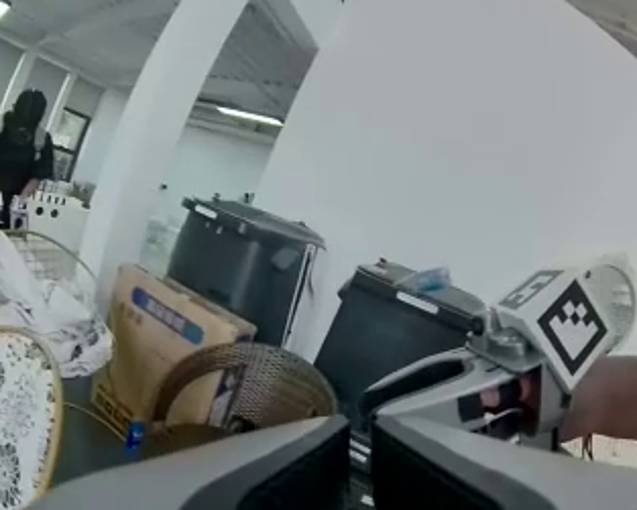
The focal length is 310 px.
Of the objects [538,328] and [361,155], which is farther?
[361,155]

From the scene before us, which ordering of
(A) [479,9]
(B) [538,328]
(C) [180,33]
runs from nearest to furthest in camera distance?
(B) [538,328]
(C) [180,33]
(A) [479,9]

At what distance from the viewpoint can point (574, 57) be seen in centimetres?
138.9

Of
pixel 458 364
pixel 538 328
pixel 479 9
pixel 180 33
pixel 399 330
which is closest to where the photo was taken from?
pixel 538 328

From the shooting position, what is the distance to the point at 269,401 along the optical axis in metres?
0.942

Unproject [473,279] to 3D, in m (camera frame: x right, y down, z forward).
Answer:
(0.859, 0.134, 1.569)

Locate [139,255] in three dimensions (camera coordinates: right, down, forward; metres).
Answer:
(-0.933, -0.006, 1.527)

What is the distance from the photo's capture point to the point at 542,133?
4.812ft

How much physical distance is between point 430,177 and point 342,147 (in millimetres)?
606

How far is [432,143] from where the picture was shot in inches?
67.77

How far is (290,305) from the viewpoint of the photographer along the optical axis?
147.4 cm

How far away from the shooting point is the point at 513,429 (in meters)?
0.182

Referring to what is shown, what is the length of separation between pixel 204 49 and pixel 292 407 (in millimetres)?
1656

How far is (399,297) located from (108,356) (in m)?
0.984

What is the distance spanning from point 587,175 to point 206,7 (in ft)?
7.336

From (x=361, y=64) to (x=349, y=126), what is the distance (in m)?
0.503

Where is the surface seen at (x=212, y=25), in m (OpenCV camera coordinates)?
(-0.562, -1.150, 1.344)

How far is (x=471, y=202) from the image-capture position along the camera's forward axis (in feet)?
5.282

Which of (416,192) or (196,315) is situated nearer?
(196,315)

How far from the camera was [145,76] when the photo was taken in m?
1.359

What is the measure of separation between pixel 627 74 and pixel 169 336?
9.686 feet

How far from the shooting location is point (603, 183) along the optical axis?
130.7 cm

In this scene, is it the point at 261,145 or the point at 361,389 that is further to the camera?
the point at 261,145
